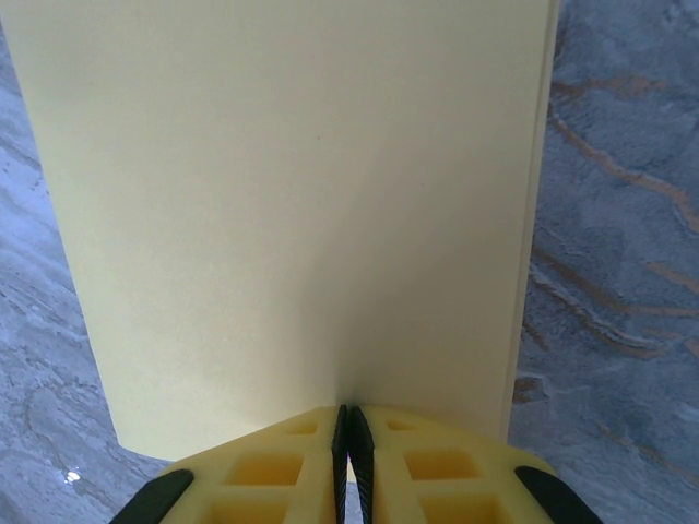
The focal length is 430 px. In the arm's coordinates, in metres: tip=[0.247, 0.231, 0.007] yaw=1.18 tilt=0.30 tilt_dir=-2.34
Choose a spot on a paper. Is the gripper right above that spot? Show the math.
Paper: at (295, 218)
Going straight down, the gripper lands at: (355, 423)
Error right in the image ≈ -0.009 m
Error up in the image ≈ 0.046 m
Image right, in the arm's axes = (cos(yaw), sin(yaw)) = (cos(1.18), sin(1.18)) = (0.381, 0.925)
Image up, in the arm's axes = (-sin(yaw), cos(yaw)) = (-0.925, 0.381)
Move = error right × image right + error up × image up = -0.009 × (0.381, 0.925) + 0.046 × (-0.925, 0.381) = (-0.046, 0.009) m
Goal = tip + move = (0.247, 0.231) + (-0.046, 0.009) = (0.201, 0.240) m
Distance to move = √((-0.046)² + 0.009²) = 0.047 m
Lined up (within 0.02 m)? 0.047 ≥ 0.02, so no
